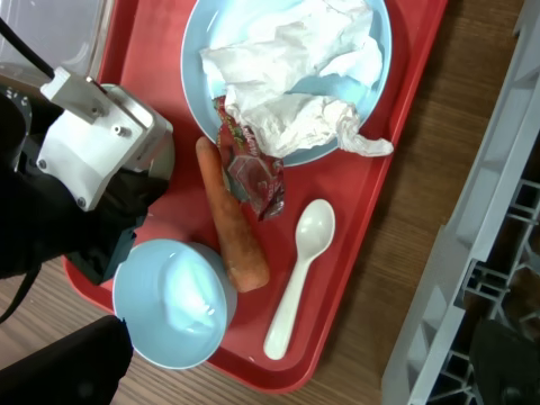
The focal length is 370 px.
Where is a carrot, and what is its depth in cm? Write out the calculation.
Position in the image: (242, 253)
Edge pixels: (203, 138), (254, 288)
Apparent size = √((254 − 203)² + (288 − 138)²) = 158 px
True size ≈ 14.3 cm
Depth = focal length × true size ÷ apparent size = 370 × 14.3 ÷ 158 = 33.5 cm
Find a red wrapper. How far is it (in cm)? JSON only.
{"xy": [254, 170], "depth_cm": 30.4}
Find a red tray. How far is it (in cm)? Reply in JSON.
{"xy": [342, 179], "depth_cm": 31.4}
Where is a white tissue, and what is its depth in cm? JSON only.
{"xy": [307, 41], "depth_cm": 27.6}
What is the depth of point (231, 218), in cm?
32.1
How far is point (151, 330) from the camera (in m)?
0.358
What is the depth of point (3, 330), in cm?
45.7
